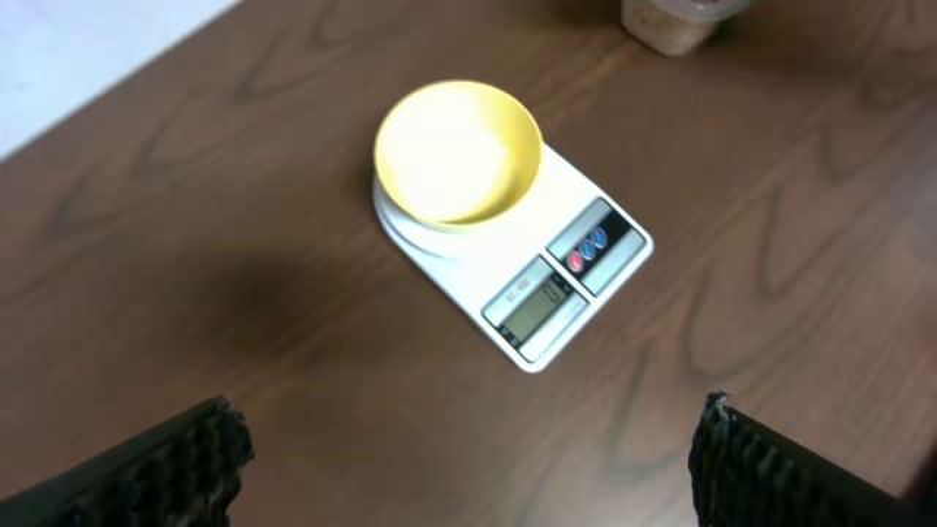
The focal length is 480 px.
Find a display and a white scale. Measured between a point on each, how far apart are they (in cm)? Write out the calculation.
Display: at (545, 300), depth ≈ 36.5 cm
White scale: at (532, 271), depth ≈ 37.0 cm
Gap across the image ≈ 2.4 cm
Depth gap = 37.0 - 36.5 = 0.5 cm
Total distance = sqrt(gap across the image^2 + depth gap^2) = sqrt(2.4^2 + 0.5^2) = 2.5 cm
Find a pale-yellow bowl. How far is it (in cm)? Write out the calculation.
Location: (460, 141)
Edge pixels: (403, 207), (513, 98)
Apparent size = sqrt((513 - 403)^2 + (207 - 98)^2) = 155 px
Actual size ≈ 11.5 cm
Depth = focal length * actual size / apparent size = 480 * 11.5 / 155 = 35.6 cm
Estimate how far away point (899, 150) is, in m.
0.430
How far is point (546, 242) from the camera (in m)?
0.377
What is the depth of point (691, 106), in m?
0.450
